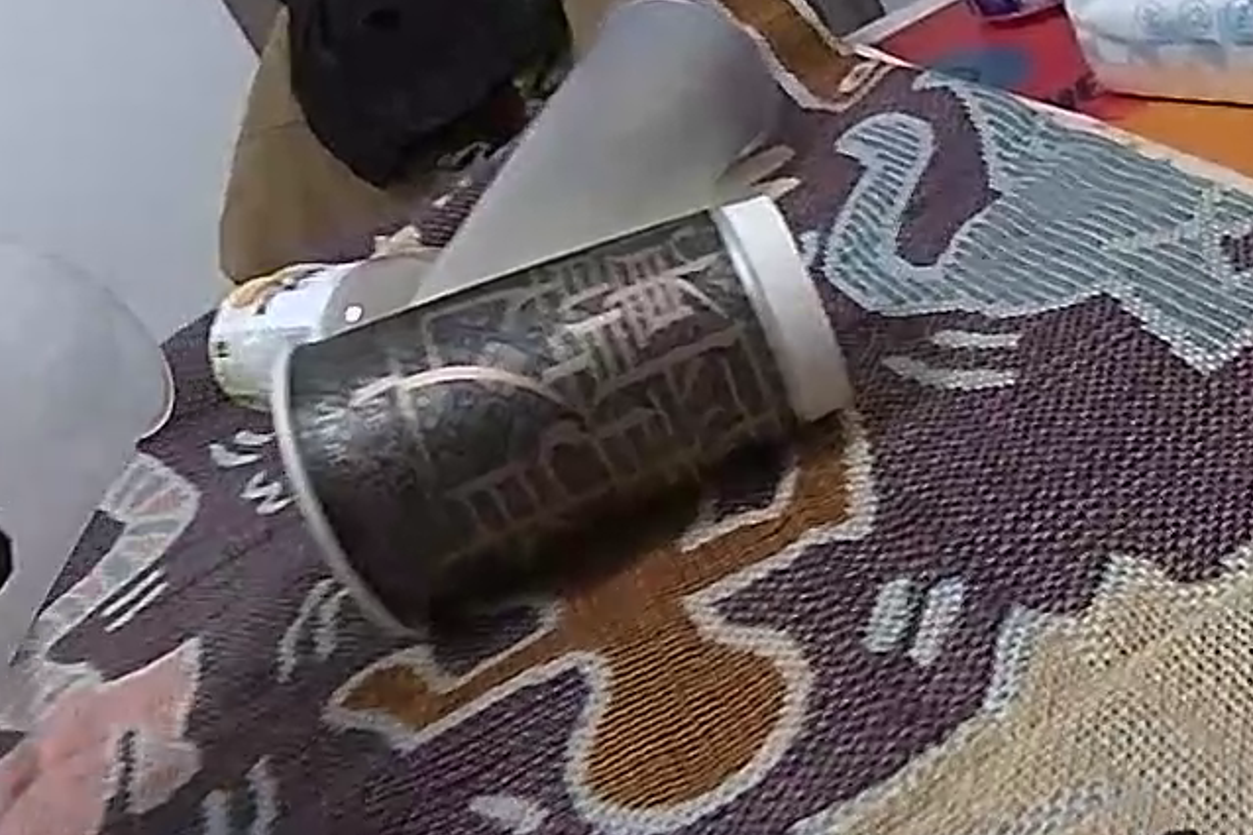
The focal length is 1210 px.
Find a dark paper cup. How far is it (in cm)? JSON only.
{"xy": [456, 441], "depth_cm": 29.5}
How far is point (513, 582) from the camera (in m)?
0.337
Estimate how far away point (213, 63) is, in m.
1.652
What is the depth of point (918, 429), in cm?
30.7
